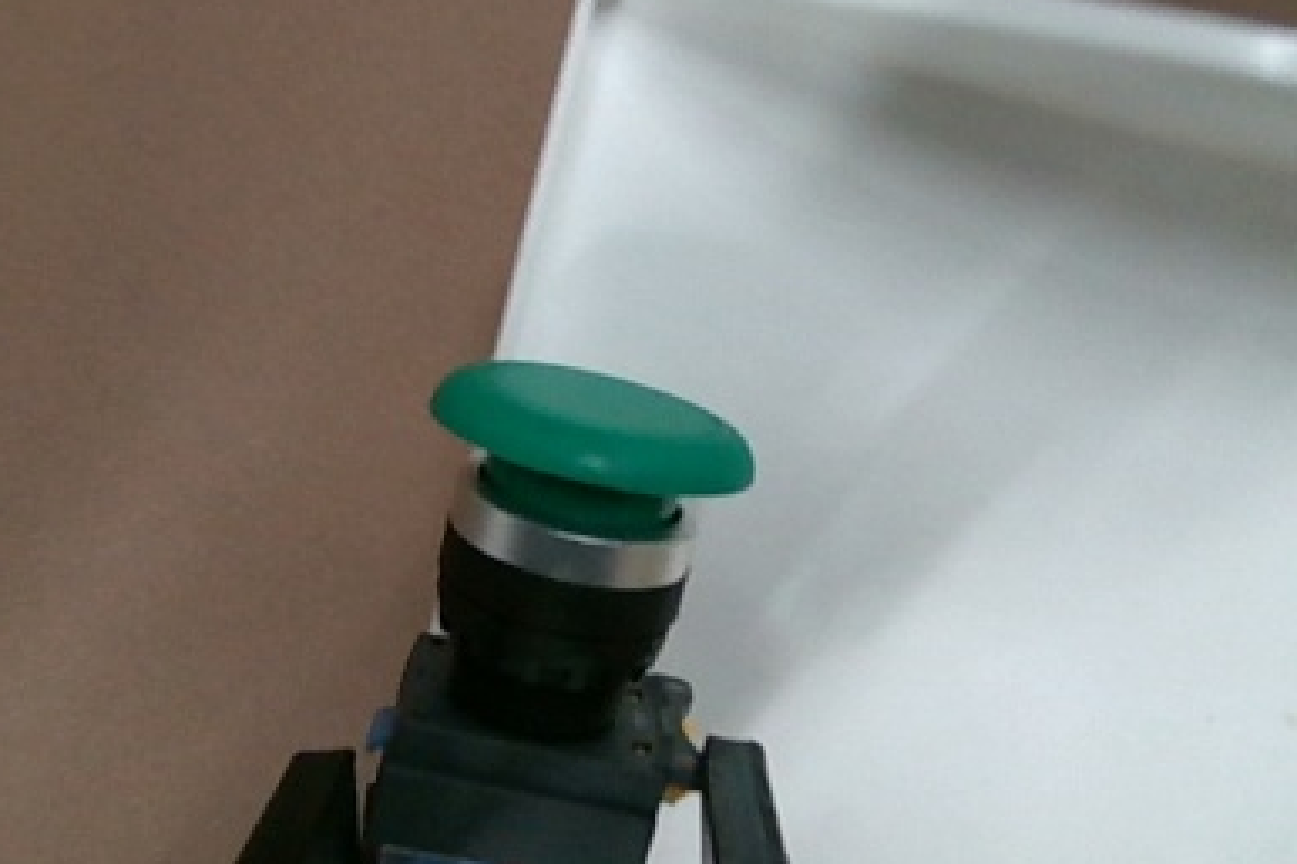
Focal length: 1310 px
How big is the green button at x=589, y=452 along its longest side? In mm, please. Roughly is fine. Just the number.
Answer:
37
